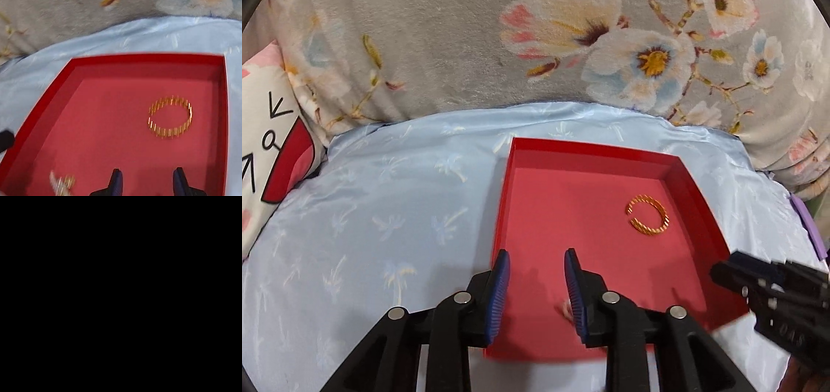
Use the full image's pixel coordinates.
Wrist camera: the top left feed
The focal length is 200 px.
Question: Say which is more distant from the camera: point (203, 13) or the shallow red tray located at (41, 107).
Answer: It's point (203, 13).

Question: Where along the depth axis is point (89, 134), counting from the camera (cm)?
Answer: About 26.1 cm.

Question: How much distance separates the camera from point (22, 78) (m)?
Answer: That's 0.413 m.

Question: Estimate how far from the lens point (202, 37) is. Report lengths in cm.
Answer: 31.3 cm or so.

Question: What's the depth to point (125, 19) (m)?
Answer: I'd estimate 0.406 m.

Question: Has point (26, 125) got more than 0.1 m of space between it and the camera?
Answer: Yes

